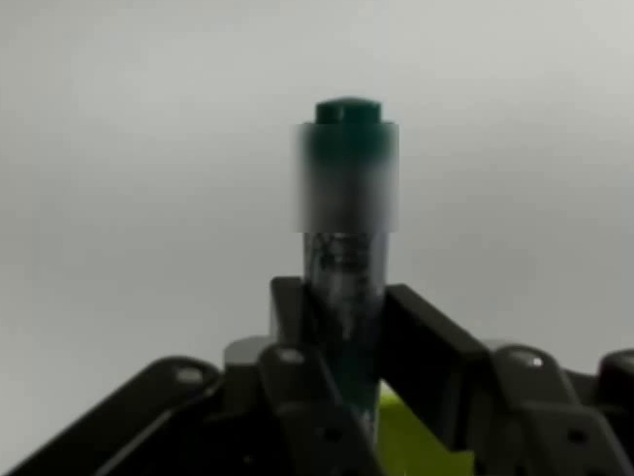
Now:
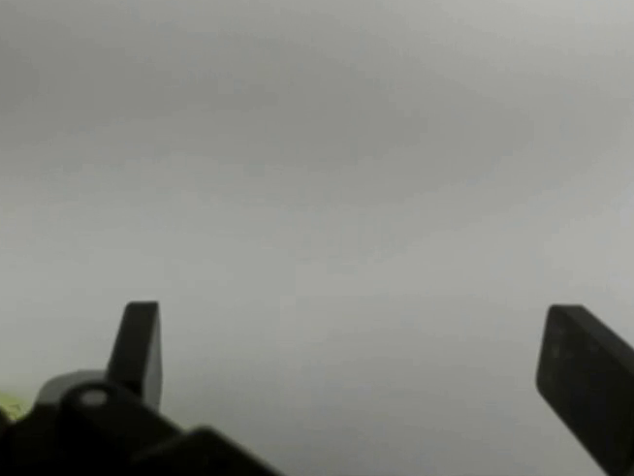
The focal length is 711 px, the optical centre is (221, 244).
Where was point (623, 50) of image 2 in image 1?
out of view
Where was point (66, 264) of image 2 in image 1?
hidden
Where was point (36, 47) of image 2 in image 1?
[224, 90]
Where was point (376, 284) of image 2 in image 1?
[558, 185]
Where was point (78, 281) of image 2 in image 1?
hidden
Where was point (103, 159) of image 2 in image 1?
hidden
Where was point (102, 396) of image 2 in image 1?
on the gripper
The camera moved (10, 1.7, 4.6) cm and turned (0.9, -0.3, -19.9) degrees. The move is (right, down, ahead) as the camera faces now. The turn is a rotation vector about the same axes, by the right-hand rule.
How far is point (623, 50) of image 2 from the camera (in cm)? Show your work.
In image 1: out of view, so can't triangulate
Depth by eye ≈ 33.3 cm
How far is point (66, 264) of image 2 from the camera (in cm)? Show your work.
In image 1: hidden, so can't triangulate
Depth by eye ≈ 27.8 cm
